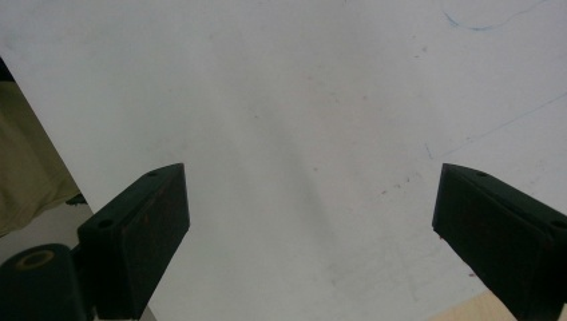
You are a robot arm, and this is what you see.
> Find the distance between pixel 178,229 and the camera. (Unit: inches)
3.7 inches
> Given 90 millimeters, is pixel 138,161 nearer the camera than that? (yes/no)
no
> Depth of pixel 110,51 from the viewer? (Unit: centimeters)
20.6 centimeters
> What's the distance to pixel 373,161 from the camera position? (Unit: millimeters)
224 millimeters
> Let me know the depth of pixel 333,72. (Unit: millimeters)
215 millimeters
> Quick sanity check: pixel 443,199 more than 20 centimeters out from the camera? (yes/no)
no
